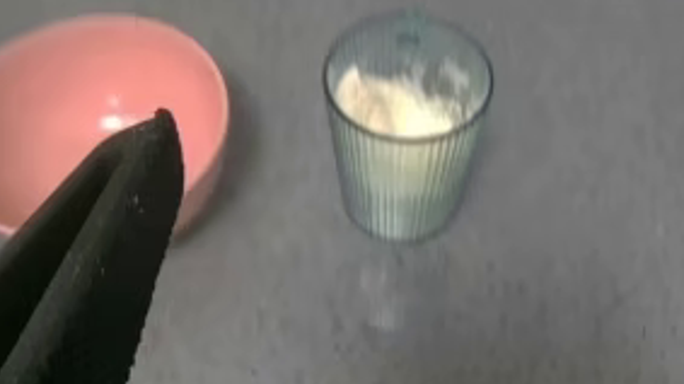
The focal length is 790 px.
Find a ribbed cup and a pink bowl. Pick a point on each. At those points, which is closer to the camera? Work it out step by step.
Ribbed cup: pixel (402, 172), depth ~ 38.8 cm
Pink bowl: pixel (80, 80), depth ~ 45.7 cm
Comparison: 38.8 < 45.7
Answer: ribbed cup
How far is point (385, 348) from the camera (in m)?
0.418
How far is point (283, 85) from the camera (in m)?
0.520
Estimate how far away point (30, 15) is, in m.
0.549
